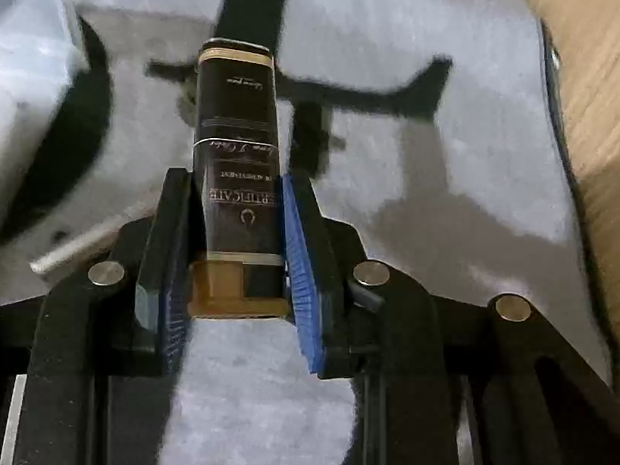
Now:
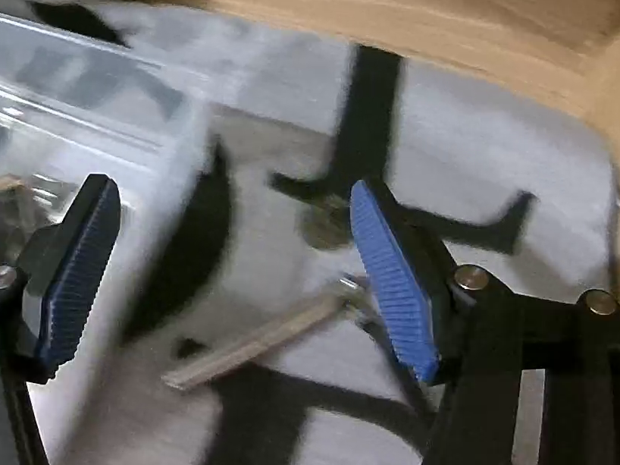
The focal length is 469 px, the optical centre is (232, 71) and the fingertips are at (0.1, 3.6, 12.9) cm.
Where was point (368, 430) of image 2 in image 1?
[261, 328]
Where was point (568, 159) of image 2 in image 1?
[487, 22]
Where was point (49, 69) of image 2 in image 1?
out of view
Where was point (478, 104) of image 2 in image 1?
out of view
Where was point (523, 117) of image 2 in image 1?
out of view
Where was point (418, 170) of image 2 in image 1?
[312, 45]
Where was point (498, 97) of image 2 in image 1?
out of view
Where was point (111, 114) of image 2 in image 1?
out of view
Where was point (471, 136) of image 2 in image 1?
[372, 8]
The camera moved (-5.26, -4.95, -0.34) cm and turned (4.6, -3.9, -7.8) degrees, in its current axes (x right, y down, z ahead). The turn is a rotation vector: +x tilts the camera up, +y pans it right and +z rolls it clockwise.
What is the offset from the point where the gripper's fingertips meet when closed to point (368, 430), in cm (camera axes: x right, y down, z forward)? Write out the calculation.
Same point in image 1: (261, 328)
Lens distortion: too large to triangulate
Estimated depth ≈ 16.3 cm
Right of the camera ≈ 6.3 cm
Down from the camera ≈ 16.6 cm
From the fingertips = (right, down, depth) − fingertips = (6.3, 16.6, 16.3) − (0.1, 3.6, 12.9) = (6.2, 13.0, 3.4) cm
Is that point where the fingertips would close? no
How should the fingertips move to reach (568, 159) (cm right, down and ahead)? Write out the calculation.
Same point in image 1: (487, 22)
Lens distortion: too large to triangulate
Estimated depth ≈ 25.8 cm
Right of the camera ≈ 23.2 cm
Down from the camera ≈ 6.1 cm
From the fingertips = (right, down, depth) − fingertips = (23.2, 6.1, 25.8) − (0.1, 3.6, 12.9) = (23.1, 2.5, 12.9) cm
Is that point where the fingertips would close? no
